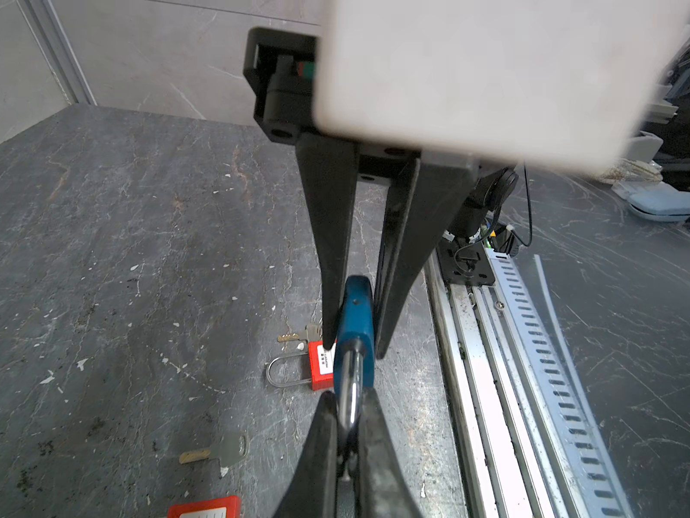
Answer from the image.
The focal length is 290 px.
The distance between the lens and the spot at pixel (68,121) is 563 millimetres.
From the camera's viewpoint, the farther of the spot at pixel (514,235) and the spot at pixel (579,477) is the spot at pixel (514,235).
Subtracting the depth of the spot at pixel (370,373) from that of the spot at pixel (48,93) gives 480 millimetres.
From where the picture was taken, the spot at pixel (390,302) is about 110 millimetres away.
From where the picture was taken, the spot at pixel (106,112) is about 598 millimetres away.
